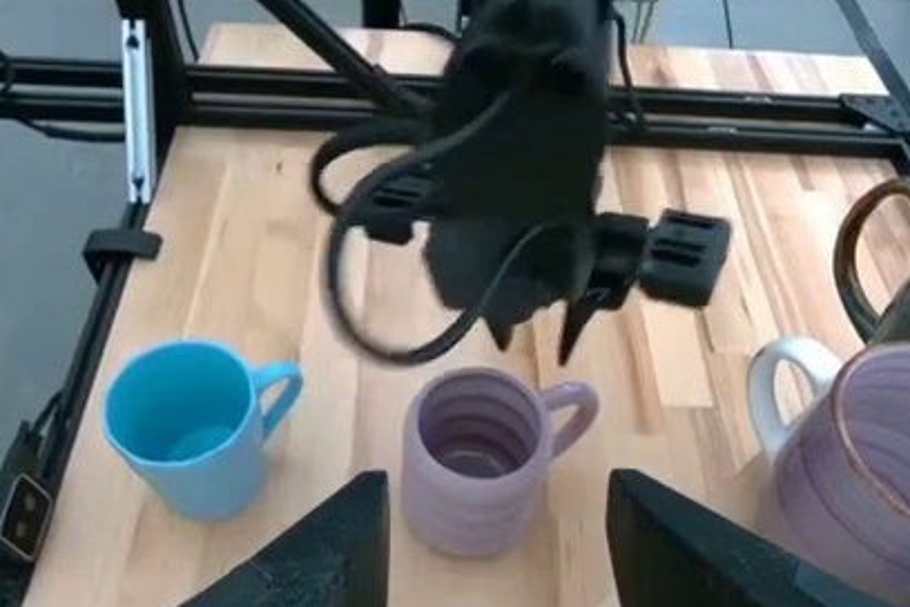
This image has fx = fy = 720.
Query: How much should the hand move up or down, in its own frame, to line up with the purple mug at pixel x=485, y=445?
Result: It's 14.9 cm down.
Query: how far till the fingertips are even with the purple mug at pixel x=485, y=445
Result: 31.8 cm in the pointing direction.
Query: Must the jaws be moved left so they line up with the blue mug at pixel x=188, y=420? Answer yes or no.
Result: yes
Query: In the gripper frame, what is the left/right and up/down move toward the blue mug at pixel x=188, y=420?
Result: Shift 18.1 cm left and 14.7 cm down.
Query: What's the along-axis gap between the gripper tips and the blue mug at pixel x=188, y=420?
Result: It's 35.0 cm.
